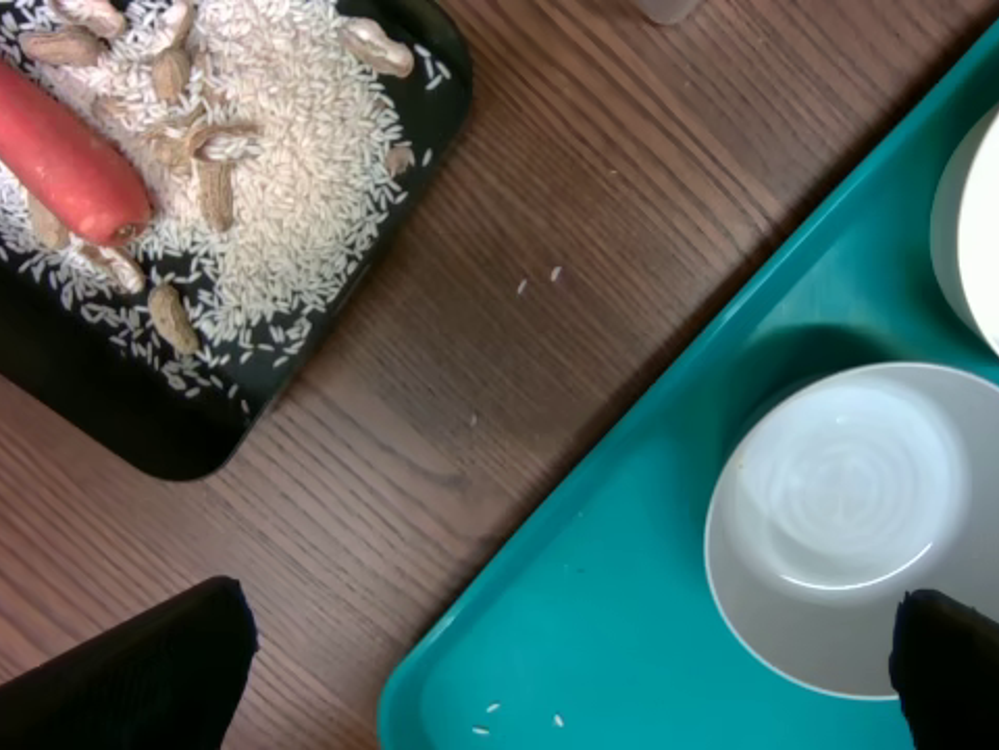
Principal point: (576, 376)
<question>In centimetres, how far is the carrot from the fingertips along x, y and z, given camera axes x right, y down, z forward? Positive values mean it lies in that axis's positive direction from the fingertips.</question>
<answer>-17.1, -10.6, 13.0</answer>
